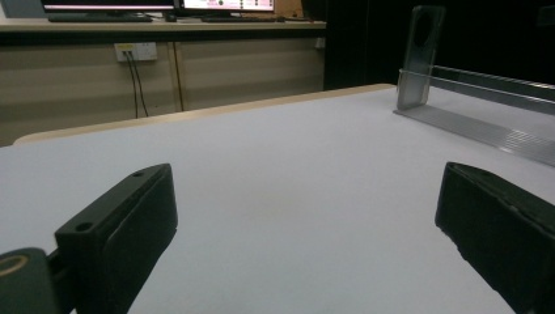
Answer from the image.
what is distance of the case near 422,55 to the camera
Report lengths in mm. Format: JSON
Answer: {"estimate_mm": 464}
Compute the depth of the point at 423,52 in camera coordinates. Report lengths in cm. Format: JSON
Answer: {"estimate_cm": 46.2}
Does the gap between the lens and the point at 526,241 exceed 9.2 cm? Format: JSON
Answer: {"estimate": false}
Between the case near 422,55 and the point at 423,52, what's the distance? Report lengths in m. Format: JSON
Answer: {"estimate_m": 0.004}
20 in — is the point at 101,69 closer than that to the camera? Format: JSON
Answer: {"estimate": false}
